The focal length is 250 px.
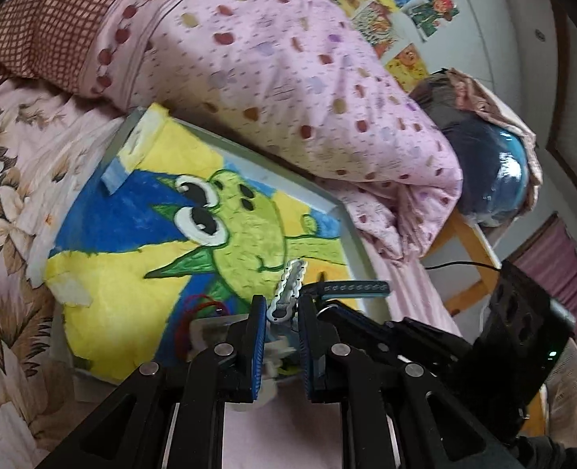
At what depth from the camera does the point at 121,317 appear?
0.402ft

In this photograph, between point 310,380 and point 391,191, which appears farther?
point 391,191

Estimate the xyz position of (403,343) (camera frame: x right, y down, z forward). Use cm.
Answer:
(8.8, 8.1, 15.7)

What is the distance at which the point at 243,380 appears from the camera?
2.62 inches

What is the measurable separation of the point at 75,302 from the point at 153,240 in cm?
10.2

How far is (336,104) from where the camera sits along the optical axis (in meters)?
0.248

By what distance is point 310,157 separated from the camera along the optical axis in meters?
0.297

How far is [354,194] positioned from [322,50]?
27.3 cm

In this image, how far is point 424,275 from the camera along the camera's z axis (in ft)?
1.758

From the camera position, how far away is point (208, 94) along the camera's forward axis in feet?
0.665

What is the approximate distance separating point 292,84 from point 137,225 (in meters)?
0.196

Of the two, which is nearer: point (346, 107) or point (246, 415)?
point (246, 415)

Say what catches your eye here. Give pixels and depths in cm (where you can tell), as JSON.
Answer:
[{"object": "red cord", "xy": [186, 325]}, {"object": "white beaded hair clip", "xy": [287, 290], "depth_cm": 12.5}]

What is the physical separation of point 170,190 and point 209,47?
0.464ft

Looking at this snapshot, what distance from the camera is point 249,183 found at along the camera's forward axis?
1.013 ft

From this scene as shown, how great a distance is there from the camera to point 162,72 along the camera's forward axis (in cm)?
17.0

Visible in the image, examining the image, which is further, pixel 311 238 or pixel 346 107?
pixel 311 238

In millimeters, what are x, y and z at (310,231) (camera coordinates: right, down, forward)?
(32, -5, 346)
